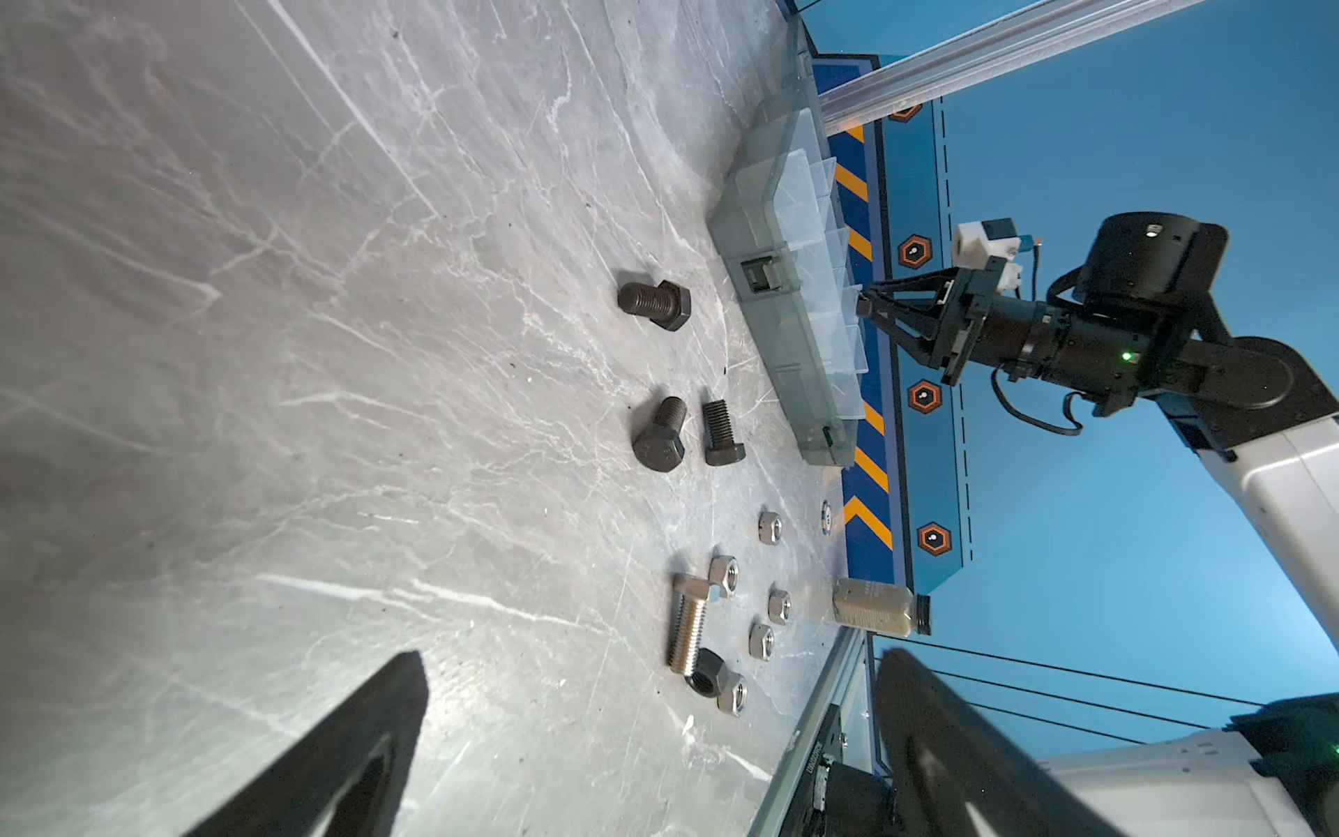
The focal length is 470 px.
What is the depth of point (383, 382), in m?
0.146
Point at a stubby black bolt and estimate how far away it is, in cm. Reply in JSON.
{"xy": [722, 455], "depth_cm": 31.5}
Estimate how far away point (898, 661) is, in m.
0.096
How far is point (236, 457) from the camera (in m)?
0.116
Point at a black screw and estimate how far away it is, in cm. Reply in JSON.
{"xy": [662, 303], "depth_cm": 25.3}
